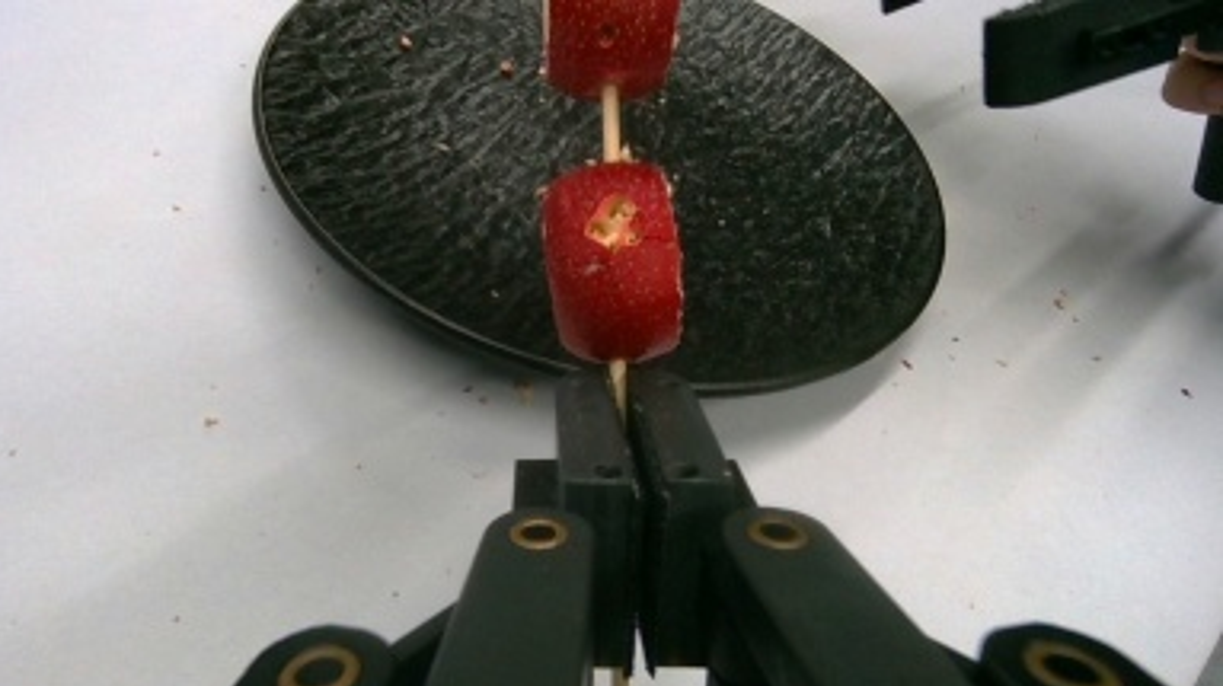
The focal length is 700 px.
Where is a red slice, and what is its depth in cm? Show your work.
Pixel: (608, 228)
Edges: (613, 164), (613, 358)
Span in the image = 358 - 164 = 194 px
Physical span ≈ 2.6 cm
Depth = focal length × physical span / span in the image = 700 × 2.6 / 194 = 9.4 cm
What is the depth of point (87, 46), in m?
0.22
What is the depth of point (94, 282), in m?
0.17
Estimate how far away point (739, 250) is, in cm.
20.2
